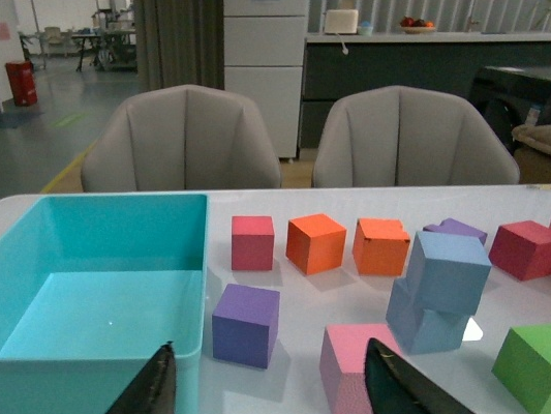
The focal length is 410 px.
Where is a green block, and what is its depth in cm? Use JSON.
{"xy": [523, 365], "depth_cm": 37.7}
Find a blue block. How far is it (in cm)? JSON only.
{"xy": [422, 330], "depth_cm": 42.8}
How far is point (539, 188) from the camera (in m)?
0.86
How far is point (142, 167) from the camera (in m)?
1.06
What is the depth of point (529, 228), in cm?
56.9
